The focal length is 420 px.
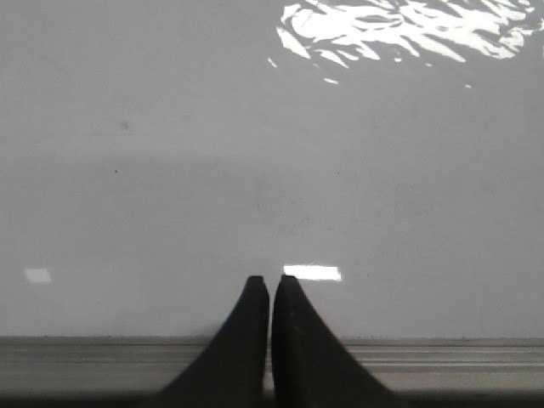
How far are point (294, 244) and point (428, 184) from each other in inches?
2.26

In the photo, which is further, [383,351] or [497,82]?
[497,82]

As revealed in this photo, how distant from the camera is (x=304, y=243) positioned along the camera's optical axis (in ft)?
0.500

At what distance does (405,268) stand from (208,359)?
3.88 inches

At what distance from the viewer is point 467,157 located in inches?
6.52

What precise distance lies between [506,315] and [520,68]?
0.100 m

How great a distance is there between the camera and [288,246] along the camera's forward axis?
0.153 m

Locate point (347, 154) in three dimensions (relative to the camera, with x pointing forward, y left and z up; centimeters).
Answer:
(16.0, -2.9, 1.3)

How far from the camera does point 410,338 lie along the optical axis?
14.9cm

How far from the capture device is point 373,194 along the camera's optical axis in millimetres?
157

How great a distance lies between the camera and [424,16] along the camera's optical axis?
17.7 cm

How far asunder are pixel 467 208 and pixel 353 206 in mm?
45

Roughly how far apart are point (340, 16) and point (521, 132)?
0.086 meters

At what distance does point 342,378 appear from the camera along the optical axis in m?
0.069

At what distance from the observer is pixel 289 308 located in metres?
0.093

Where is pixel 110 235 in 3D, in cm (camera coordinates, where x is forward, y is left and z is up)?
(15.4, 5.9, -1.8)

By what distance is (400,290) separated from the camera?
5.94 inches

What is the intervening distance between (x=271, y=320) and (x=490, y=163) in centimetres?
11.3

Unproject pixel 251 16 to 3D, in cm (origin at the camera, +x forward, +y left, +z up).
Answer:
(16.8, 0.8, 6.8)
